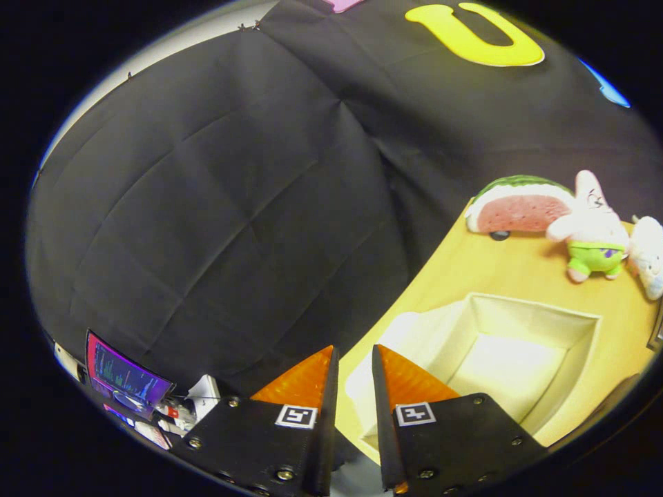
Please report the distance between the lens and the watermelon-slice plush at (517, 206). No need to be exact. Answer in a sentence. It's 349 mm away.
Quick one: the table at (496, 273) nearer the lens than pixel (487, 239)? Yes.
Depth difference? pixel (402, 230) vs. the box lid at (357, 386). No need to be exact. Answer in a sentence. I'd say 591 mm.
Looking at this photo, would you say pixel (277, 120) is nearer to the camera than pixel (527, 188)? No.
